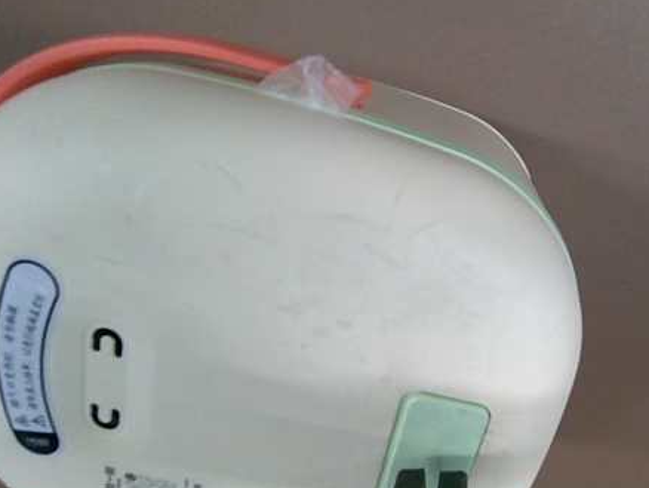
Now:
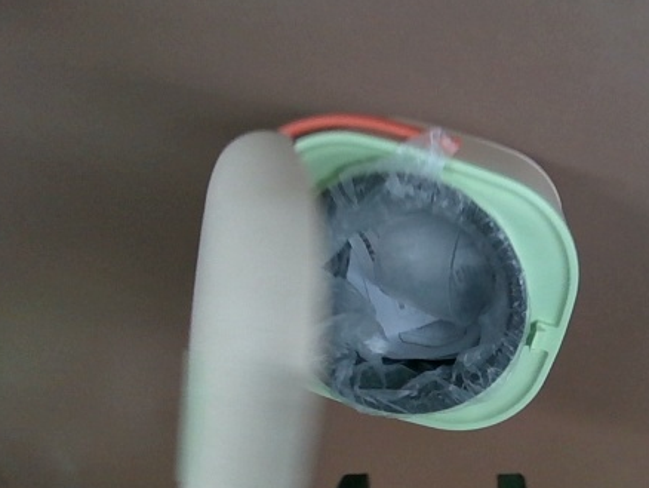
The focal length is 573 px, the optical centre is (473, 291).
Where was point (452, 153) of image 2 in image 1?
[351, 101]
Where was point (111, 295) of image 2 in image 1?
out of view
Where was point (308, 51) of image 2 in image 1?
out of view
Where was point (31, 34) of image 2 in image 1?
out of view
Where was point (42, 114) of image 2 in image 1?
out of view
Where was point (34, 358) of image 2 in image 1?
out of view
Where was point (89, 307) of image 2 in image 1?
out of view
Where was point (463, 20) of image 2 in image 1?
out of view
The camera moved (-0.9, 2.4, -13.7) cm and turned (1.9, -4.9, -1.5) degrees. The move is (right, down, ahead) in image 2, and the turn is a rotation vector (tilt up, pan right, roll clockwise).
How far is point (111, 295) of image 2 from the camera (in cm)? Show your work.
Same point in image 1: out of view, so can't triangulate
Depth ≈ 53.0 cm
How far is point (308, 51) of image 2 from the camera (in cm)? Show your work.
Same point in image 1: out of view, so can't triangulate
Depth ≈ 43.2 cm
